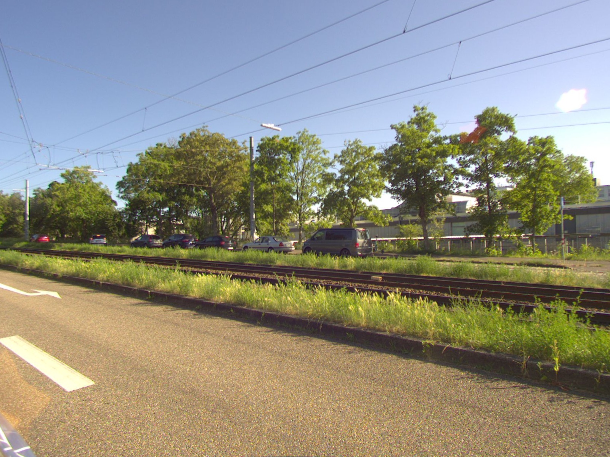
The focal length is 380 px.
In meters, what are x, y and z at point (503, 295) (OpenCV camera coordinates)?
(4.59, 1.51, 8.95)

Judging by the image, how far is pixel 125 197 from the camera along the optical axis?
48111 mm

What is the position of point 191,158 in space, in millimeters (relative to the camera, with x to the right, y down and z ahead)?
(-11488, -6907, 38204)

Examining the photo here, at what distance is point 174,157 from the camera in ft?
133

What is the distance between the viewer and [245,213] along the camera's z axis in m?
41.8

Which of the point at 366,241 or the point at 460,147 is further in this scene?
the point at 460,147

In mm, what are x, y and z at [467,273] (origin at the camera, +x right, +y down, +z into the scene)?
(5148, 1384, 12241)

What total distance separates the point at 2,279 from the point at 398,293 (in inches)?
523

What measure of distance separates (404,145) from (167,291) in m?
22.5

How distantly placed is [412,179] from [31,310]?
78.7 ft

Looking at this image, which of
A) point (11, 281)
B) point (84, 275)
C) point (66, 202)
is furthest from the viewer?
point (66, 202)

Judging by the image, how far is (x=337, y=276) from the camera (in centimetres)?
1367

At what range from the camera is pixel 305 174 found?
41.0 meters

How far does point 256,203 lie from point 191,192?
1771 centimetres

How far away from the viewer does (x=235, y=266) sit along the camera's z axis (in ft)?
56.6

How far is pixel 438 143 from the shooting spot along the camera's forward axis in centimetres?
2648

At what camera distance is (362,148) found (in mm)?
33338

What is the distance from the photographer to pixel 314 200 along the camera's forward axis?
122 ft

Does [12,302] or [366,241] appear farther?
[366,241]

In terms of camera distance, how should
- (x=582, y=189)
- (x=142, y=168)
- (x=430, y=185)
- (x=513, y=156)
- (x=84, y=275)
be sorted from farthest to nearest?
(x=582, y=189) > (x=142, y=168) > (x=430, y=185) > (x=513, y=156) > (x=84, y=275)

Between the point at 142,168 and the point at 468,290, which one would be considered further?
the point at 142,168

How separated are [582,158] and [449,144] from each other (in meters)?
73.9

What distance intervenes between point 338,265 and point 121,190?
4212 cm
